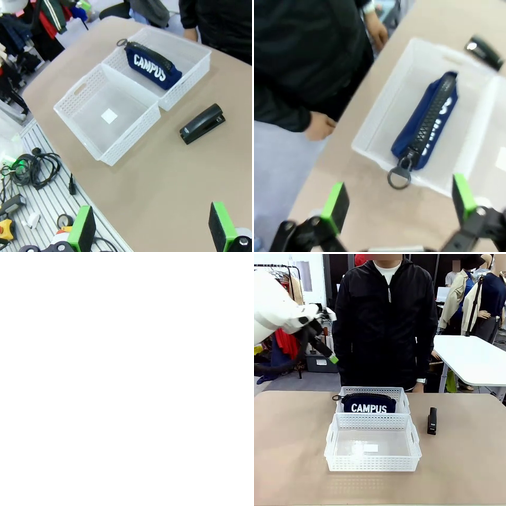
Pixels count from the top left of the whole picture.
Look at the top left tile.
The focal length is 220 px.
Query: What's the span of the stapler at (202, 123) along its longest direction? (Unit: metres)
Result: Probably 0.116 m.
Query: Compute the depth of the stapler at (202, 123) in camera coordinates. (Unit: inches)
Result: Maybe 19.5 in.
